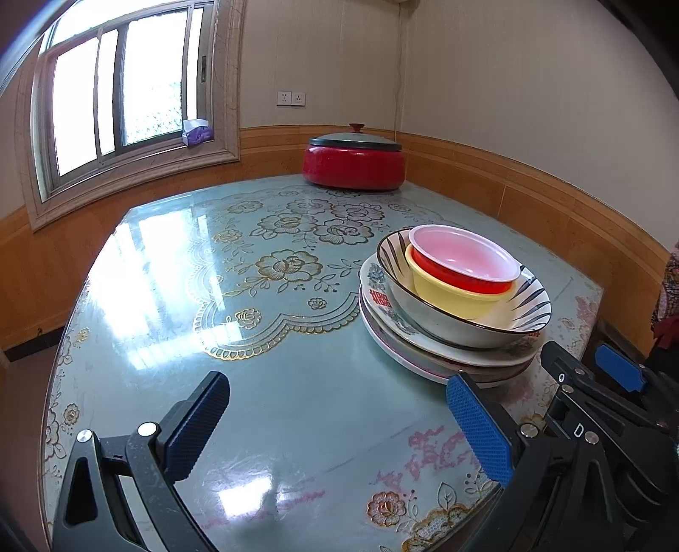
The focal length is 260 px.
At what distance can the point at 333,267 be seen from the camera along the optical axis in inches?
14.15

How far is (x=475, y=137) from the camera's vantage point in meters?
1.15

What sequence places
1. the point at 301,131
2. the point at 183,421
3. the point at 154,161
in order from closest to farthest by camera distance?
1. the point at 183,421
2. the point at 154,161
3. the point at 301,131

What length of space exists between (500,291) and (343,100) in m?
1.67

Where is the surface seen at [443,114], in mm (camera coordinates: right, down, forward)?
(660, -1144, 1249)

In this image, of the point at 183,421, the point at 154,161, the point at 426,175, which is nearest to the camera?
the point at 183,421

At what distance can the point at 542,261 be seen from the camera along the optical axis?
0.45 metres

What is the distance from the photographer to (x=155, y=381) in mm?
189

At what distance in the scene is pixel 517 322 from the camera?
0.21 meters

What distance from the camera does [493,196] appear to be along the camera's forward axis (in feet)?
3.94

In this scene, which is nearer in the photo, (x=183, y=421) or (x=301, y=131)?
(x=183, y=421)

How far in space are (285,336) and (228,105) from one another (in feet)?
4.62

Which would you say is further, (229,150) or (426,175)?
(426,175)

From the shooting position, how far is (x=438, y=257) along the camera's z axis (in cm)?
26.7

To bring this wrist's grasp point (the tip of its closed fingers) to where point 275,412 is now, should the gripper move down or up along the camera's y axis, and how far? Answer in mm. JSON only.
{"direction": "down", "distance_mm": 57}

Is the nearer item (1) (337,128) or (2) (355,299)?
(2) (355,299)

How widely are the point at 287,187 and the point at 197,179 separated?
0.84 meters

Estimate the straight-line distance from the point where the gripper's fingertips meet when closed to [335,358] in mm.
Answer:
106

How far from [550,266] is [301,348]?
0.55 m

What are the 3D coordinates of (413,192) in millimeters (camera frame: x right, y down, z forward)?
(237, -327, 754)

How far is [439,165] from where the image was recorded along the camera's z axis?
1.45m

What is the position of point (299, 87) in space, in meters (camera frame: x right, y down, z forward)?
(-0.224, -1.209, 1.147)

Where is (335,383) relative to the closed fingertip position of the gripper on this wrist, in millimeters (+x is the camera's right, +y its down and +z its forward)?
(-3, 39, 82)

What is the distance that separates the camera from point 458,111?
1152mm

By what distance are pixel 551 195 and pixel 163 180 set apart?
2.00 meters

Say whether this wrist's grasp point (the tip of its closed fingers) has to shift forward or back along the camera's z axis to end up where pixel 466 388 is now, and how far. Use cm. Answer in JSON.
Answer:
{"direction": "back", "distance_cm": 3.8}

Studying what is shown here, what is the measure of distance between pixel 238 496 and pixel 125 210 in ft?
5.03
